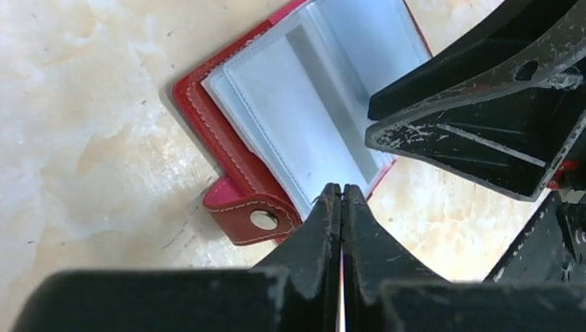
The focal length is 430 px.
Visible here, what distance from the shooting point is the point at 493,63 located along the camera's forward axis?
175 millimetres

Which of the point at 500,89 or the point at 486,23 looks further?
the point at 486,23

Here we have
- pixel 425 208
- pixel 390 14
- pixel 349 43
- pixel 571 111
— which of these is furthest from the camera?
pixel 425 208

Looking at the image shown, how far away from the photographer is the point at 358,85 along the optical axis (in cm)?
21.7

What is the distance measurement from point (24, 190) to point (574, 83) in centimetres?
18.5

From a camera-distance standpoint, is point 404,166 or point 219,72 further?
point 404,166

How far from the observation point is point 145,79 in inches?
6.46

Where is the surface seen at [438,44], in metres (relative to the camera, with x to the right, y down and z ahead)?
(0.100, -0.083, 0.284)

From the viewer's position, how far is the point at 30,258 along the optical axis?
0.464ft

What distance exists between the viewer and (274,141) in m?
0.181

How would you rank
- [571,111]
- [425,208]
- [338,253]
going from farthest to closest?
1. [425,208]
2. [571,111]
3. [338,253]

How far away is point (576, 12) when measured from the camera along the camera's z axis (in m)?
0.130

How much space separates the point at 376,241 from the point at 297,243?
0.017m

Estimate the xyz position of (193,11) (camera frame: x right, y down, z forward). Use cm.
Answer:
(-4.0, -6.3, 17.7)

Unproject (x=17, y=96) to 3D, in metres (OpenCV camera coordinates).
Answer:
(-0.084, -0.021, 0.140)

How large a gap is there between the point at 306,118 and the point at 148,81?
0.067m

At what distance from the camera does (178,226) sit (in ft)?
0.556

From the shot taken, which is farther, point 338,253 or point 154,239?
point 154,239

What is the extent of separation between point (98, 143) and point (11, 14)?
1.83 inches

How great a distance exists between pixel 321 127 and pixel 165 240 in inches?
3.20

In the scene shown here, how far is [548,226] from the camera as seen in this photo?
0.373 meters

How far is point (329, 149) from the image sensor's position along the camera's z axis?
202mm

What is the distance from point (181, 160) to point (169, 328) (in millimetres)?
143
